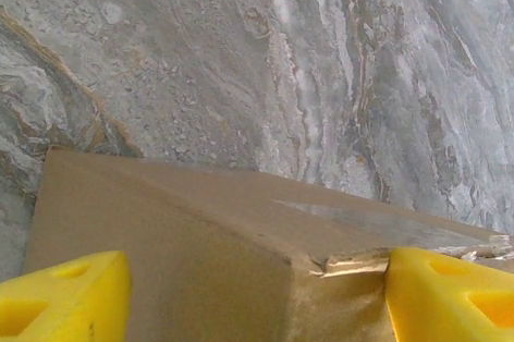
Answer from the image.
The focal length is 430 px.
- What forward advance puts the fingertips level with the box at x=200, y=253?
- 6 millimetres
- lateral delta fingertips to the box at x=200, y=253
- Left 13 millimetres
